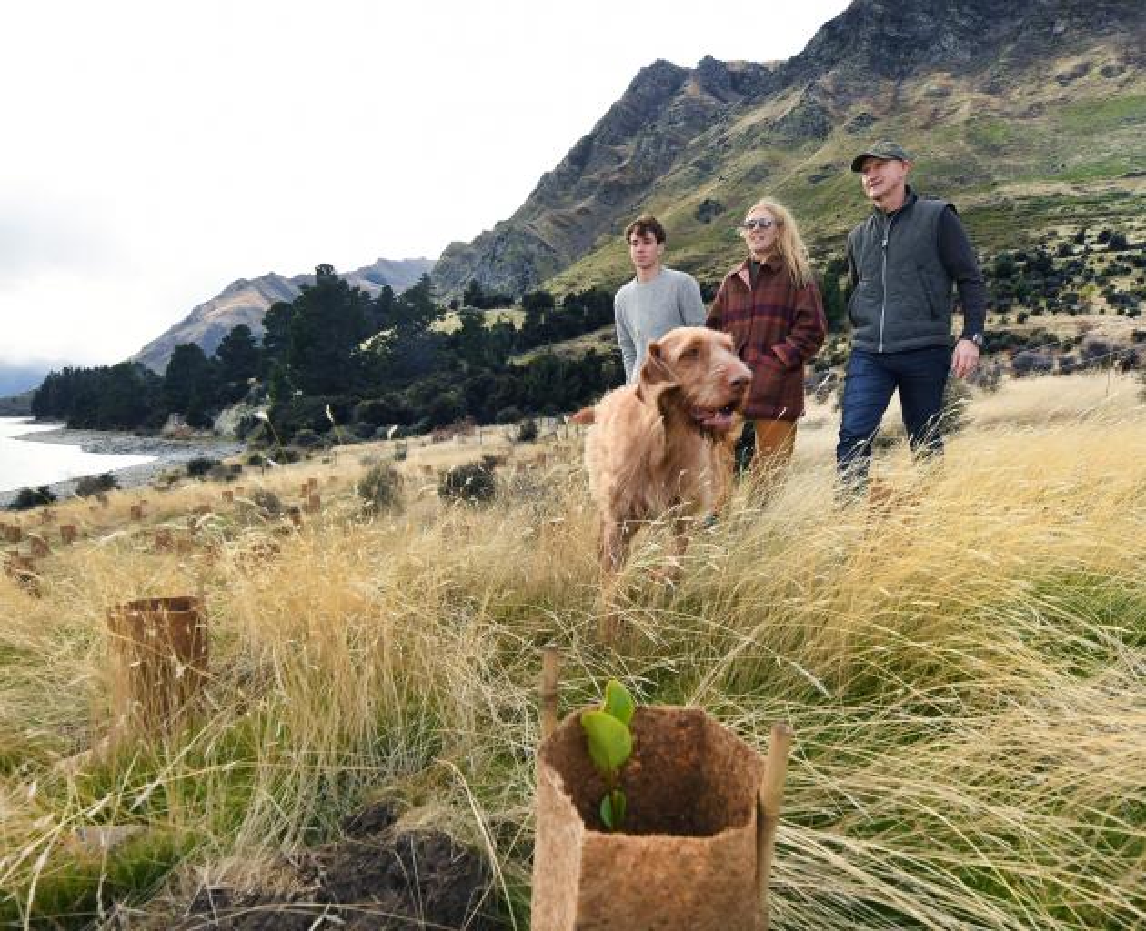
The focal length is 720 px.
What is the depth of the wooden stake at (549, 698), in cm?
107.7
